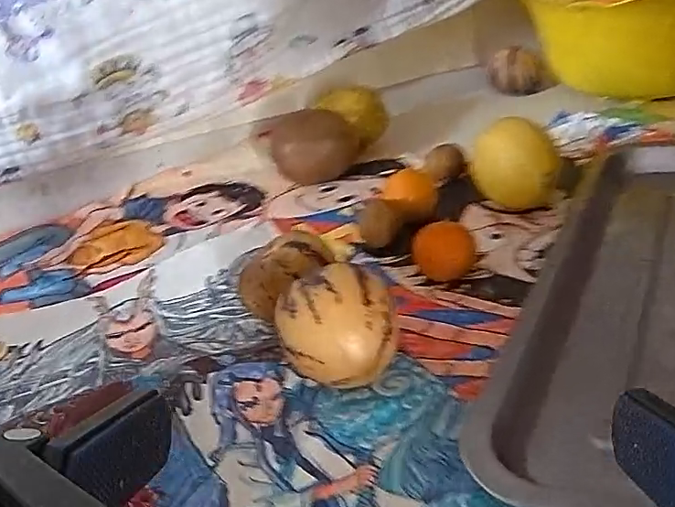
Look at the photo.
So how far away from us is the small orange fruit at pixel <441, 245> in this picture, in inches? 14.0 inches
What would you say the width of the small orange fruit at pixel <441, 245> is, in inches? 1.3 inches
